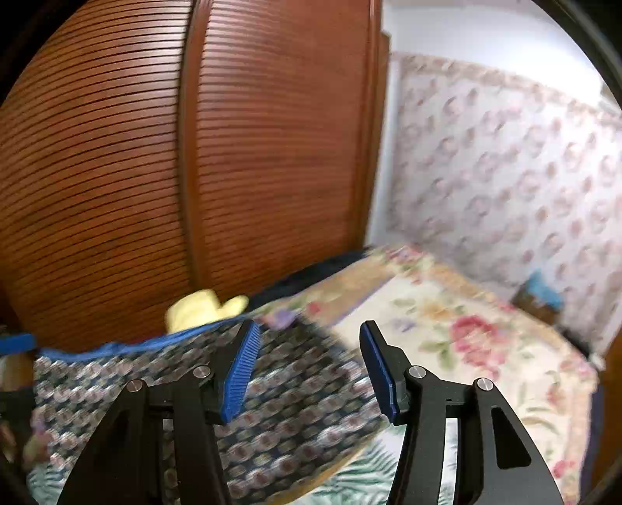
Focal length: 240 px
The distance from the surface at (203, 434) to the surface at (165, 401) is 2.2 centimetres.
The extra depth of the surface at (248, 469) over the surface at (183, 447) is 10.0 centimetres.
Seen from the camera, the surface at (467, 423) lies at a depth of 5.5 centimetres.
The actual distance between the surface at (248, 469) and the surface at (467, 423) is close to 17.8 centimetres.
